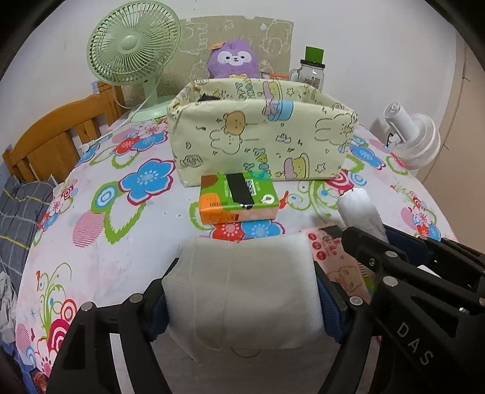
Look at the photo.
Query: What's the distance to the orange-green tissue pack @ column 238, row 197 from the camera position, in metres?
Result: The orange-green tissue pack @ column 238, row 197 sits about 0.166 metres away.
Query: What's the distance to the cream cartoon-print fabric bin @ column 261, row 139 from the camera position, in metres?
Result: The cream cartoon-print fabric bin @ column 261, row 139 sits about 0.169 metres away.
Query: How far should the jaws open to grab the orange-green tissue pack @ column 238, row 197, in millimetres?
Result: Just about 71 millimetres.
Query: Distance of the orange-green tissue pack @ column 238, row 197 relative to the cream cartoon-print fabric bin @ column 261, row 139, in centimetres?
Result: roughly 6.0 centimetres
